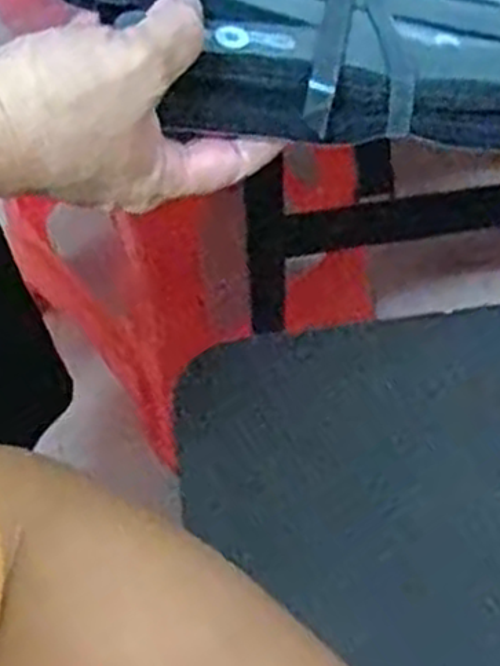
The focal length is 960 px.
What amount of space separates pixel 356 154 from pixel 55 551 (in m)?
0.487

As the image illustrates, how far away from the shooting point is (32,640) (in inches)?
11.13

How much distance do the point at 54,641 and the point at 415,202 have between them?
53.6cm

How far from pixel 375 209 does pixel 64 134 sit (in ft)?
1.518

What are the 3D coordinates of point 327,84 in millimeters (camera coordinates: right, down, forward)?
(30, -97, 375)

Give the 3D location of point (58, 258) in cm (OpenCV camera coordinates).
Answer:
(-25.7, -10.1, 128.9)

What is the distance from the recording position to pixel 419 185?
0.736 metres

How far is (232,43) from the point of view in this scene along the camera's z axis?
367mm

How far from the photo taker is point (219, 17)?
0.370 metres

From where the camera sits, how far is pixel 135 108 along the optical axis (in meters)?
0.325

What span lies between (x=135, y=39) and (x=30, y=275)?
1009mm

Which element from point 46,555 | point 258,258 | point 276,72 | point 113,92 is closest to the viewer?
point 46,555

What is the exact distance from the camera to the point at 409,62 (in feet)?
1.268

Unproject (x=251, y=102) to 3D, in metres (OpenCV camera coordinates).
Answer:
(0.001, -0.090, 0.374)

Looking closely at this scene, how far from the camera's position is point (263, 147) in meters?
0.389

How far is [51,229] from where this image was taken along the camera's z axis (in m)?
1.249

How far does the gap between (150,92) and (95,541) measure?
15.0 centimetres

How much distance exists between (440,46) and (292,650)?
0.249 meters

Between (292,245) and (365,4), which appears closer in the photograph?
(365,4)

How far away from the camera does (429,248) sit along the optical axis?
2.534 ft

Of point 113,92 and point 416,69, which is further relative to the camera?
point 416,69

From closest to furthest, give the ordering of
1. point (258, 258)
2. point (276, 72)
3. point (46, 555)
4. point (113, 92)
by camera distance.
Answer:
point (46, 555), point (113, 92), point (276, 72), point (258, 258)

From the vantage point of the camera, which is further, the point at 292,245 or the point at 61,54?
the point at 292,245
